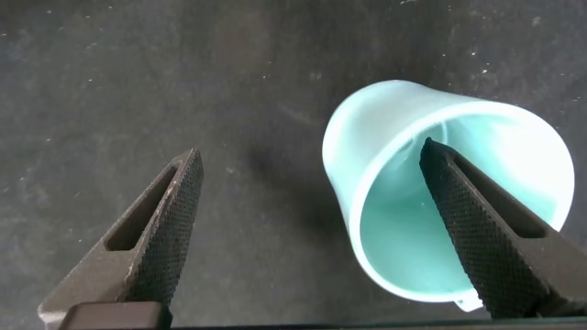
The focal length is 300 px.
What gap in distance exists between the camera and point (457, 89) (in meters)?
0.179

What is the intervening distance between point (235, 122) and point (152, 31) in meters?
0.064

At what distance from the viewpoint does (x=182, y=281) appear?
8.54 inches

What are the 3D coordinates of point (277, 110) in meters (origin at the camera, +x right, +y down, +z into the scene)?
(-0.006, -0.031, 0.175)

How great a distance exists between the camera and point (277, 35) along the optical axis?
6.28 inches

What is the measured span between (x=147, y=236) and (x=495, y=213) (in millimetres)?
96

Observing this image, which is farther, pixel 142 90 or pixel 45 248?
pixel 45 248

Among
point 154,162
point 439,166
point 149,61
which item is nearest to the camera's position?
point 439,166

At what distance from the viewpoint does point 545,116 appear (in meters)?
0.190

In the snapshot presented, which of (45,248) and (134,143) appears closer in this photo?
(134,143)

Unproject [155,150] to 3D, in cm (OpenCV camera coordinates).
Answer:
(-8.0, -0.8, 17.8)

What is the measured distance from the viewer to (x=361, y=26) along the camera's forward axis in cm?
16.1

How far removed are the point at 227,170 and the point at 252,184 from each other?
1.9 cm

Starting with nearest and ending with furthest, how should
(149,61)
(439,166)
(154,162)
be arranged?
(439,166)
(149,61)
(154,162)

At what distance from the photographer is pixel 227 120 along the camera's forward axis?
175mm

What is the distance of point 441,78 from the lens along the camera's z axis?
0.175m

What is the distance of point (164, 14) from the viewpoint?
0.496 feet

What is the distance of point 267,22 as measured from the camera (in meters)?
0.157

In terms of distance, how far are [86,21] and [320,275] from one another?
21.6cm

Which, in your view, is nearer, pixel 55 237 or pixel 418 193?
pixel 418 193

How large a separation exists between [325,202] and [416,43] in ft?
0.364

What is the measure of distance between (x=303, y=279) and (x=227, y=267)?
0.057 meters

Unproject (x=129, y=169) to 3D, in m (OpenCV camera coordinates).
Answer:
(-0.097, 0.003, 0.181)
